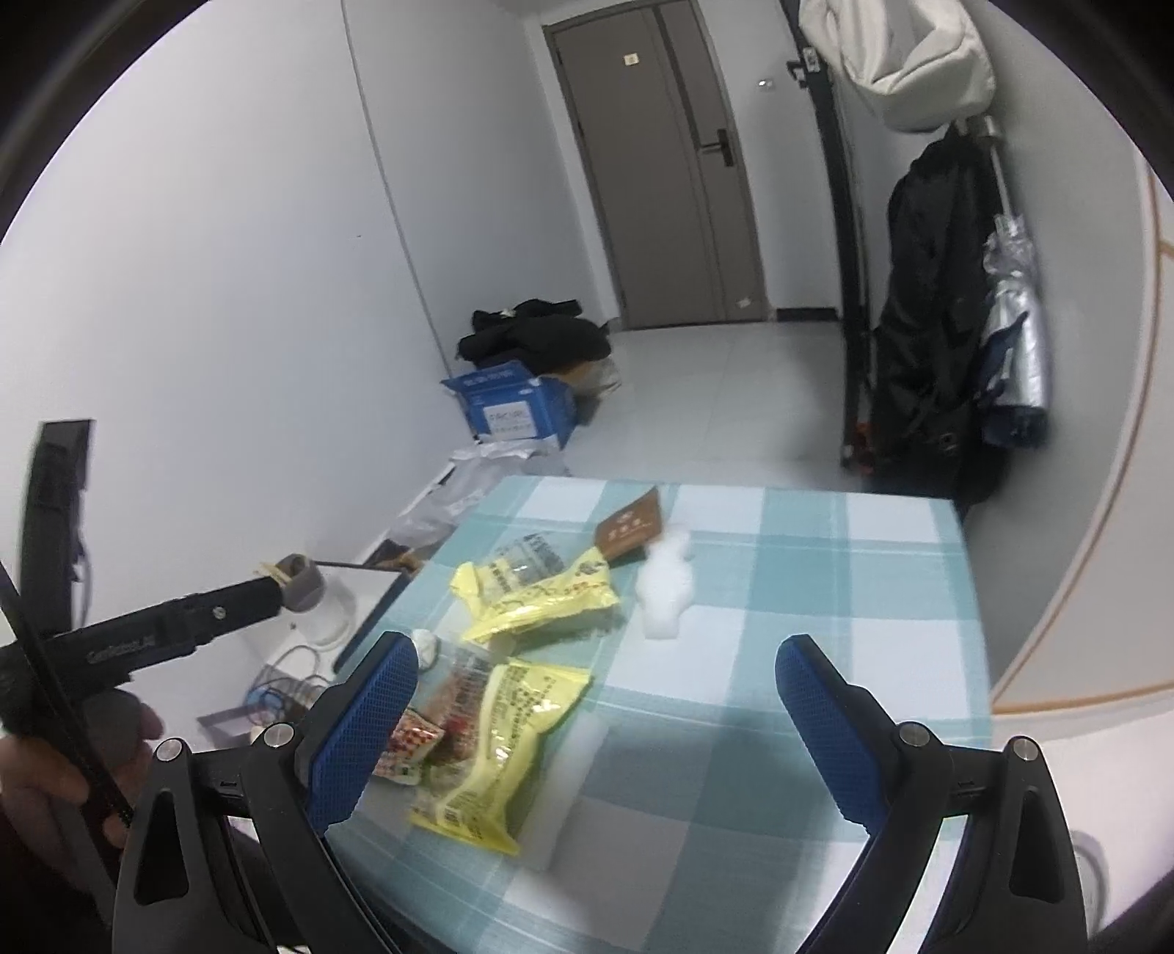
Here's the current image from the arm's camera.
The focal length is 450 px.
Tell me how wide the white tissue @ (666,574) is.
Answer: About 1.5 inches, judging by the image.
Does the blue carton or the white tissue @ (666,574) sit farther from the camera?
Answer: The blue carton, it's more distant.
